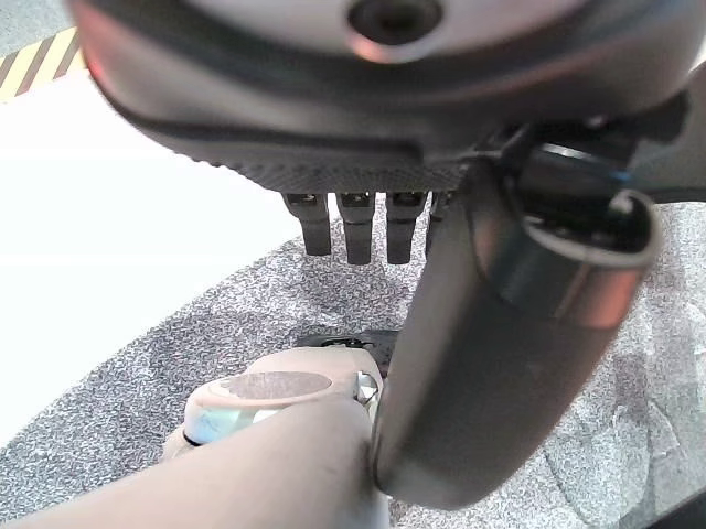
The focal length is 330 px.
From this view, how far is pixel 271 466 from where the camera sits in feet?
0.271

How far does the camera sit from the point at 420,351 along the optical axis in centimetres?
7.1

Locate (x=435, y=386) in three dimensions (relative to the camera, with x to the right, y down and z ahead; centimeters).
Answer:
(1.4, 2.3, 6.9)

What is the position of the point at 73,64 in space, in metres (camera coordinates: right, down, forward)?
(-0.425, -0.303, 0.479)

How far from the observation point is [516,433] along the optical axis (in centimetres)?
7.0

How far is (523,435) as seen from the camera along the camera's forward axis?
0.070 m

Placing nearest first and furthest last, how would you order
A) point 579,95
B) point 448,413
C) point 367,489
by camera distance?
point 579,95, point 448,413, point 367,489

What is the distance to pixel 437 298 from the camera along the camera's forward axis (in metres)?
0.065

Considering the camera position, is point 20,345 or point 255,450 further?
point 20,345

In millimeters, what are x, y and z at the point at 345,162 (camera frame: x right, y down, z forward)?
(-5, -23, 69)

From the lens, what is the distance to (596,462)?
1.596 feet

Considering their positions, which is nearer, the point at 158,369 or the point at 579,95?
the point at 579,95

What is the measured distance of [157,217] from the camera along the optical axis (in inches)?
18.35

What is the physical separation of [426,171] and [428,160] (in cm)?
1.3

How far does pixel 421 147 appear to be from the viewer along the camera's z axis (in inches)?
2.40

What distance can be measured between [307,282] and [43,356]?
1.119ft

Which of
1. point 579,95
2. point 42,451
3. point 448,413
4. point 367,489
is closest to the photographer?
point 579,95

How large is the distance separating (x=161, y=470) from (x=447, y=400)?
60mm

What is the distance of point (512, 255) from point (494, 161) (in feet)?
0.060

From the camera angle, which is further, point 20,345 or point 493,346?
point 20,345

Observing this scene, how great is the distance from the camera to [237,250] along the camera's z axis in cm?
47.2

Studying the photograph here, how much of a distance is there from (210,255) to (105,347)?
6.91 inches

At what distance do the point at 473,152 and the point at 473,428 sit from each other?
55mm
